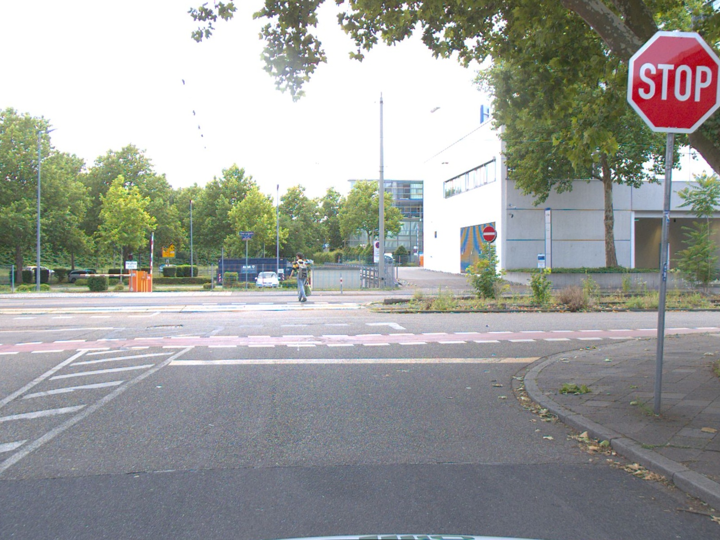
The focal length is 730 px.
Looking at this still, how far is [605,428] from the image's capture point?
6.65 metres

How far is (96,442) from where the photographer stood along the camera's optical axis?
6149mm

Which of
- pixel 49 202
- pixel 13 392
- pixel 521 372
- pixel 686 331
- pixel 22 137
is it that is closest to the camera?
pixel 13 392

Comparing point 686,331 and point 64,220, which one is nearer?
point 686,331

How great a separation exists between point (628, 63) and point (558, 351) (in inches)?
260

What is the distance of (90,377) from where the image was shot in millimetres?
9349

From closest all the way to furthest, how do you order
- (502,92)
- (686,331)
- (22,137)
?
(502,92), (686,331), (22,137)

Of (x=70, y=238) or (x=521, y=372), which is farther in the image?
(x=70, y=238)

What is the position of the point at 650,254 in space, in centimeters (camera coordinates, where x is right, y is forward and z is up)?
(2415, 5995, 120)

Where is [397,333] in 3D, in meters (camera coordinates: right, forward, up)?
(0.79, 15.25, -1.27)

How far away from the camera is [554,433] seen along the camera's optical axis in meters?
6.69

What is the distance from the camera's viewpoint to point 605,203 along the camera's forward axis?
4048 centimetres

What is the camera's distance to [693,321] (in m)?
17.4

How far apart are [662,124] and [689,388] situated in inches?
120

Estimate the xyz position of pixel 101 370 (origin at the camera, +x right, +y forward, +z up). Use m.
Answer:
(-3.55, 10.06, -1.31)

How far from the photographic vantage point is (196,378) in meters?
9.35

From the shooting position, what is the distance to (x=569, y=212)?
4612 centimetres

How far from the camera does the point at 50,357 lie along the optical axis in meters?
11.6

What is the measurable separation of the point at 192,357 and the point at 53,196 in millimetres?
71296

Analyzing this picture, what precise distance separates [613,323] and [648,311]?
4.71 m

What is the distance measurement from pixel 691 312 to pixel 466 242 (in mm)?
33279

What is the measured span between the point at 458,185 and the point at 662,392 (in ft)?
160

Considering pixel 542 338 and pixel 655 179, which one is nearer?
pixel 542 338
